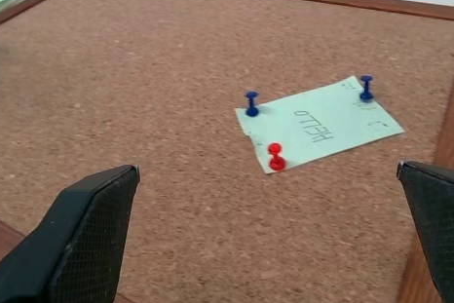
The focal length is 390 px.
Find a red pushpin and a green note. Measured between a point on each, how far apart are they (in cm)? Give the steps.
Red pushpin: pixel (276, 157), depth ≈ 18.3 cm
Green note: pixel (320, 123), depth ≈ 20.1 cm
Difference in the image plane ≈ 3.0 cm
Depth difference = 20.1 - 18.3 = 1.8 cm
Straight-line distance = sqrt(difference in the image plane^2 + depth difference^2) = sqrt(3.0^2 + 1.8^2) = 3.5 cm
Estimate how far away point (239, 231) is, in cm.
15.9
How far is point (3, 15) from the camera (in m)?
0.344
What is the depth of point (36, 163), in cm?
20.1
